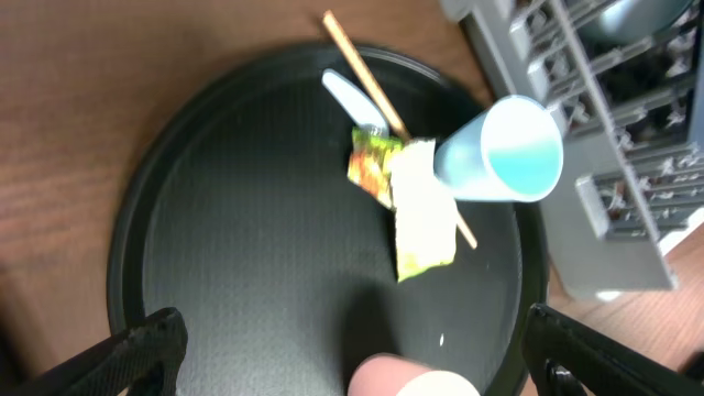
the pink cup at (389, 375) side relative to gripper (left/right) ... Right
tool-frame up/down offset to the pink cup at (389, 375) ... 13.2cm down
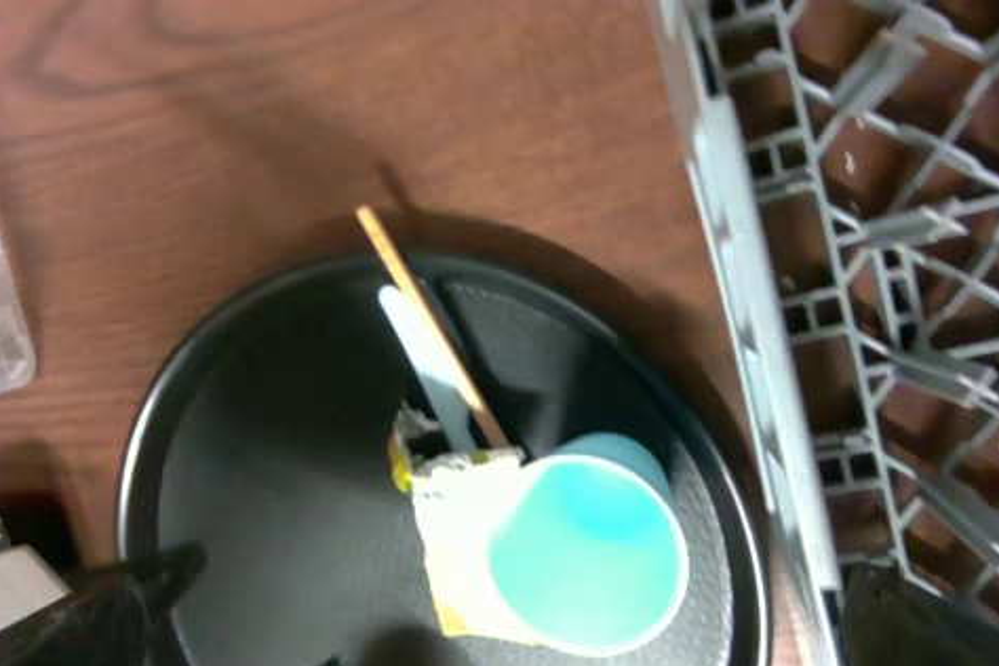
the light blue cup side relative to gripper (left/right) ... Right
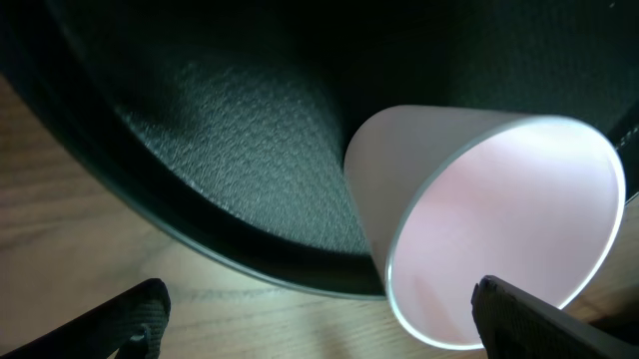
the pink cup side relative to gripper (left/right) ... Right
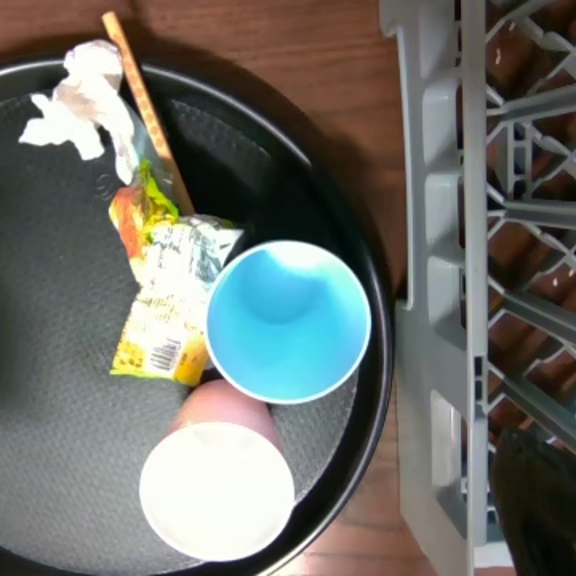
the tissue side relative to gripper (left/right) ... Left
